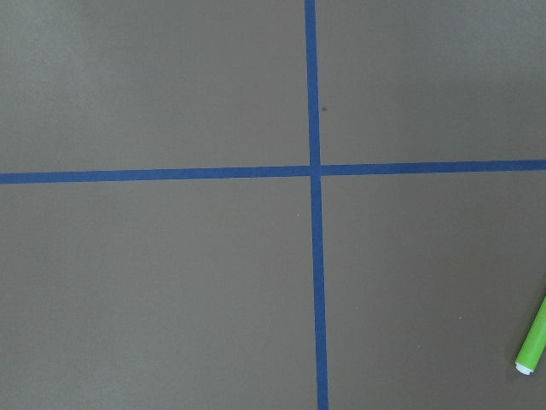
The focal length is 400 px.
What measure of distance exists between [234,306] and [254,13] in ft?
0.93

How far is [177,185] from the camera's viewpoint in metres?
0.38

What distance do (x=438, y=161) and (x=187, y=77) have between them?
10.00 inches

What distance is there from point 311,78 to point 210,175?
5.34 inches

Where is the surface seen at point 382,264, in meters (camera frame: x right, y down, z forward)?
(0.104, 0.055, 0.374)

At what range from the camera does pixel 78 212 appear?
0.38 metres

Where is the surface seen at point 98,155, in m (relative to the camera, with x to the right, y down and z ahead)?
(-0.168, -0.050, 0.382)

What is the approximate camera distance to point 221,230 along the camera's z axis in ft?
1.24

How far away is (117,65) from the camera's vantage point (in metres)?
0.39

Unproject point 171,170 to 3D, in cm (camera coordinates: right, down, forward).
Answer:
(-9.7, -3.5, 38.0)

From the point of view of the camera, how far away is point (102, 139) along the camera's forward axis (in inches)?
15.04

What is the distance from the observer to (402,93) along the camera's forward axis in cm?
38.1

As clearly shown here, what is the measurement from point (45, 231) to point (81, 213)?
0.128 feet

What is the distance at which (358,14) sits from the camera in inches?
15.15

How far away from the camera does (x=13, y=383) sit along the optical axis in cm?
37.4

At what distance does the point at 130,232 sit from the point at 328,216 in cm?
18.9

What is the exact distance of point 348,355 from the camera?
371mm

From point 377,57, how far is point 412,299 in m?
0.23
